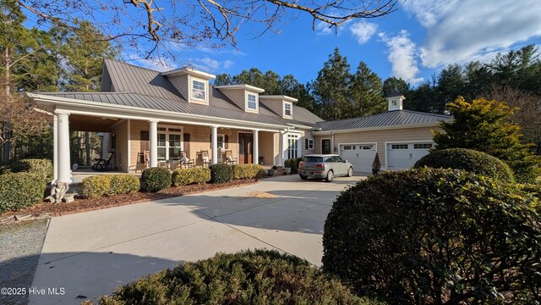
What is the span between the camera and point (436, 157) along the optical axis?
642 cm

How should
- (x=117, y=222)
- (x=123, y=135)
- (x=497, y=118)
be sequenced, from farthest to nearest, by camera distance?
(x=123, y=135) > (x=497, y=118) > (x=117, y=222)

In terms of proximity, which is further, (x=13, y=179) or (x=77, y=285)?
(x=13, y=179)

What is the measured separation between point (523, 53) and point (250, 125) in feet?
113

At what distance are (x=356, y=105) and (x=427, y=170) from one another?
32.9 m

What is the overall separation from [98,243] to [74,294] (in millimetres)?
1758

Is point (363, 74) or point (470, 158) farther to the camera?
point (363, 74)

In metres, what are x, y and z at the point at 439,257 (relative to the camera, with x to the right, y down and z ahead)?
(1.47, 0.92, 1.99)

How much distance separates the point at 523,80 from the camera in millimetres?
24188

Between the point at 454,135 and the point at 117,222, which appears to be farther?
the point at 454,135

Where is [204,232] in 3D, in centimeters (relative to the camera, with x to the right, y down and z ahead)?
(-141, 169, 484)

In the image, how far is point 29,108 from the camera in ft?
30.0

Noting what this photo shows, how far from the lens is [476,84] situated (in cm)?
2895

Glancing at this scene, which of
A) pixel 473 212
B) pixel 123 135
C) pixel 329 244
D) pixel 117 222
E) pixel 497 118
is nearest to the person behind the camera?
pixel 473 212

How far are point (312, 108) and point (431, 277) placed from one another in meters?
34.9

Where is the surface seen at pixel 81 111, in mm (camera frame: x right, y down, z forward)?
(-6807, -1477, 8227)

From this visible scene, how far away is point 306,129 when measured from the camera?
63.7ft

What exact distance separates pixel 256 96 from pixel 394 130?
412 inches

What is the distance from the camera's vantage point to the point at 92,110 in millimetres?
8398

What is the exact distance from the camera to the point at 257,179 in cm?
1277

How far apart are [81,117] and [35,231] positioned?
8.24 meters

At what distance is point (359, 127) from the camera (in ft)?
57.2

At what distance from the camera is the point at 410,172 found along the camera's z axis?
2.40 m
